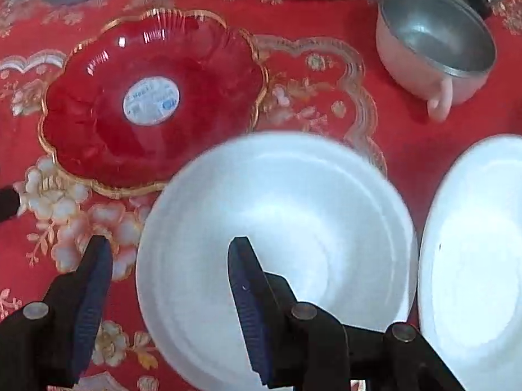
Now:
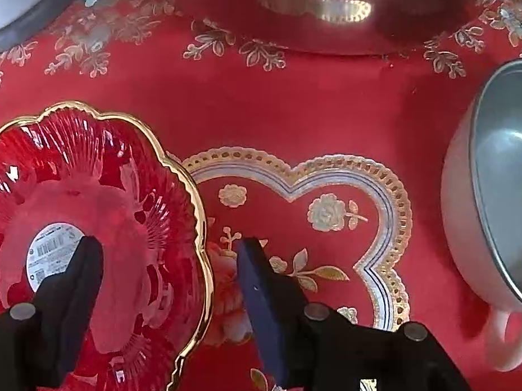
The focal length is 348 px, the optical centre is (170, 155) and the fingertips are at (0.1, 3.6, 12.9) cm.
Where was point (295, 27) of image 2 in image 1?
out of view
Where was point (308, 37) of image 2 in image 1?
out of view
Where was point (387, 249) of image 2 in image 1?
[354, 76]
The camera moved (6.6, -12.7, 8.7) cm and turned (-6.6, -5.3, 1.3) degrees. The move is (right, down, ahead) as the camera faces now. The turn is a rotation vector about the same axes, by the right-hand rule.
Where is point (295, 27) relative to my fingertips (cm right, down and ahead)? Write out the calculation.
In image 1: out of view, so can't triangulate
Estimated depth ≈ 12.4 cm
Right of the camera ≈ 4.9 cm
Down from the camera ≈ -5.1 cm
Offset = (right, down, depth) - fingertips = (4.9, -5.1, 12.4) - (0.1, 3.6, 12.9) = (4.8, -8.7, -0.5) cm
Would the fingertips close on that exact spot? no
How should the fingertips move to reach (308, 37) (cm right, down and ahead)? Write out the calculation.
In image 1: out of view, so can't triangulate
Estimated depth ≈ 13.3 cm
Right of the camera ≈ 5.9 cm
Down from the camera ≈ -5.0 cm
Offset = (right, down, depth) - fingertips = (5.9, -5.0, 13.3) - (0.1, 3.6, 12.9) = (5.8, -8.6, 0.4) cm
Would the fingertips close on that exact spot? no
